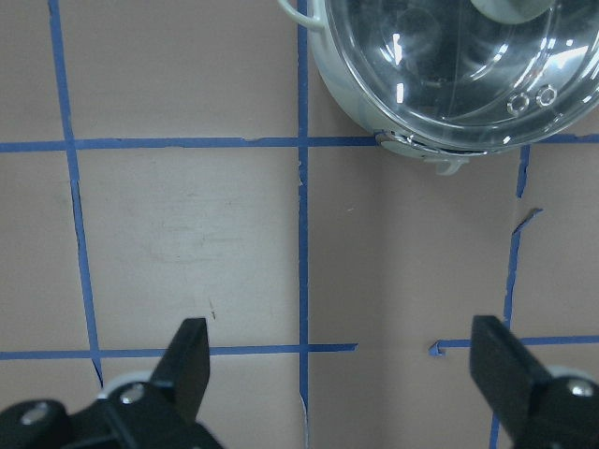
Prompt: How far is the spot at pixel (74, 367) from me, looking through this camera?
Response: Roughly 49.2 cm

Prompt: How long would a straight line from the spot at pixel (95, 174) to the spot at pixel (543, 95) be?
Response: Roughly 41.9 cm

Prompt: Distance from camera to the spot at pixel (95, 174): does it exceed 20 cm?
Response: Yep

